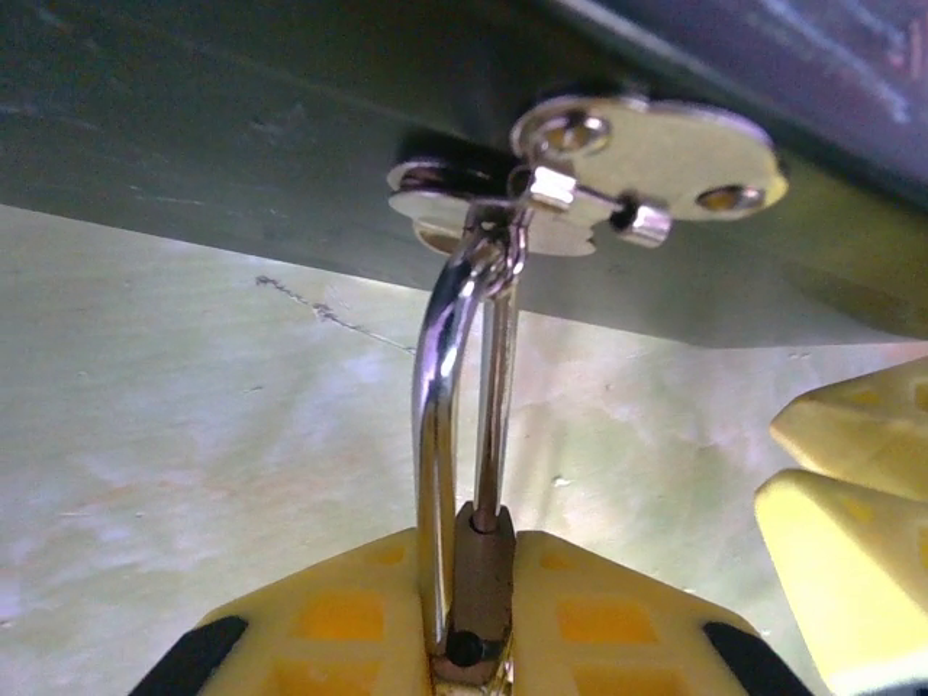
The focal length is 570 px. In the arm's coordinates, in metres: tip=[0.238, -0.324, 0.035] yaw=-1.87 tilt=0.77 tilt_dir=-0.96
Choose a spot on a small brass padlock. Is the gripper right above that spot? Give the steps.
Small brass padlock: at (486, 573)
Where the gripper would land: (470, 525)
Offset right in the image ≈ -0.007 m (as if seen from straight overhead; perspective puts the point's pixel right of the landing spot)
Offset up in the image ≈ -0.002 m
Image right, in the arm's axes = (cos(yaw), sin(yaw)) = (cos(-1.87), sin(-1.87)) = (-0.295, -0.956)
Image up, in the arm's axes = (-sin(yaw), cos(yaw)) = (0.956, -0.295)
Move = offset right × image right + offset up × image up = -0.007 × (-0.295, -0.956) + (-0.002) × (0.956, -0.295) = (0.000, 0.007) m
Goal = tip + move = (0.238, -0.324) + (0.000, 0.007) = (0.238, -0.317) m
Distance to move = √(0.000² + 0.007²) = 0.007 m
Lined up (within 0.02 m)? 0.007 < 0.02, so yes
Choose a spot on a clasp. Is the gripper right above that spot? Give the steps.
Clasp: at (653, 152)
Where the gripper would land: (470, 525)
Offset right in the image ≈ -0.008 m (as if seen from straight overhead; perspective puts the point's pixel right of the landing spot)
Offset up in the image ≈ 0.044 m
Image right, in the arm's axes = (cos(yaw), sin(yaw)) = (cos(-1.87), sin(-1.87)) = (-0.295, -0.956)
Image up, in the arm's axes = (-sin(yaw), cos(yaw)) = (0.956, -0.295)
Move = offset right × image right + offset up × image up = -0.008 × (-0.295, -0.956) + 0.044 × (0.956, -0.295) = (0.044, -0.005) m
Goal = tip + move = (0.238, -0.324) + (0.044, -0.005) = (0.282, -0.329) m
Distance to move = √(0.044² + (-0.005)²) = 0.044 m
Lined up (within 0.02 m)? 0.044 ≥ 0.02, so no
